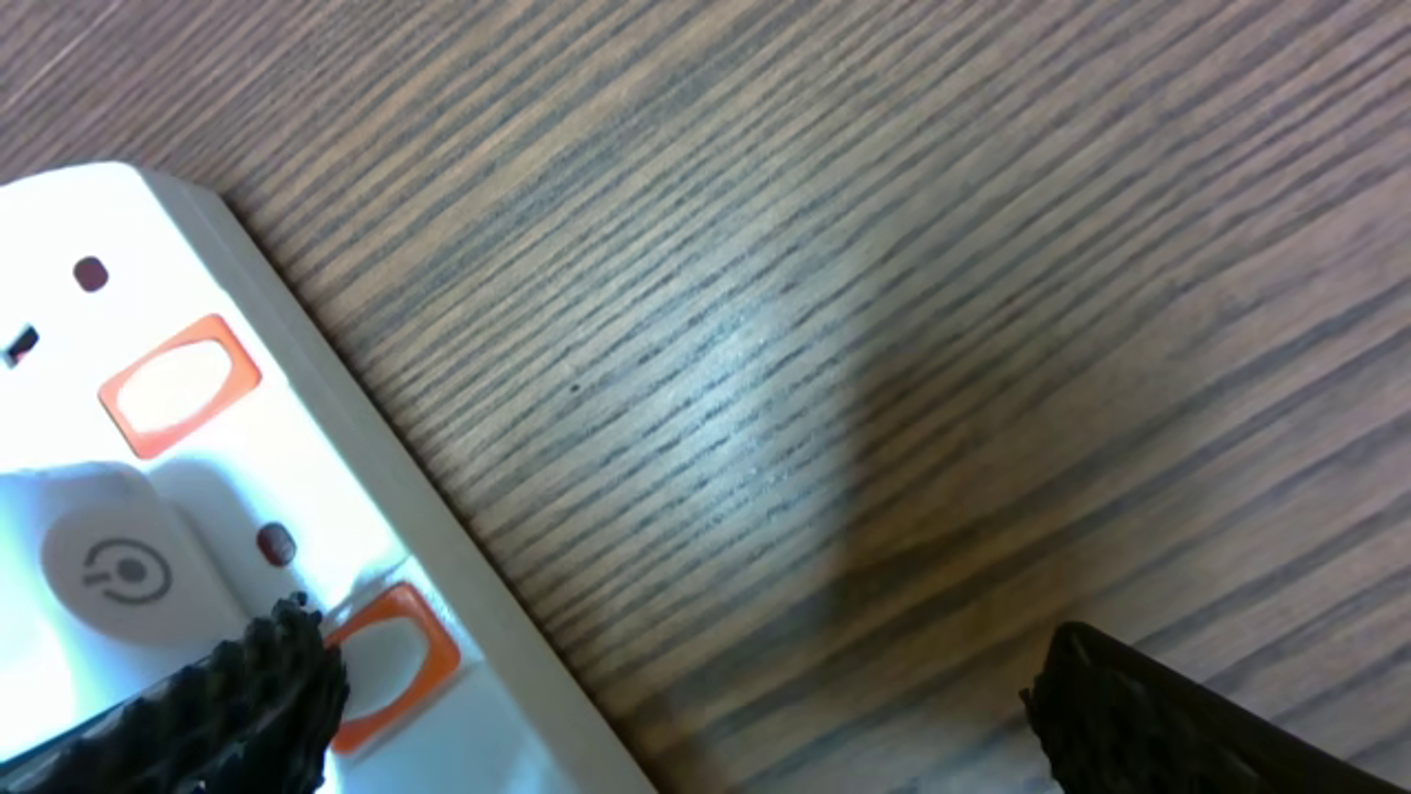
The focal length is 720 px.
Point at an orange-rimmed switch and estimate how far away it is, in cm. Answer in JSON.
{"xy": [393, 640], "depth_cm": 10.6}
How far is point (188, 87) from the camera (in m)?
0.139
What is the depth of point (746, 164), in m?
0.116
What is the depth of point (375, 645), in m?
0.106
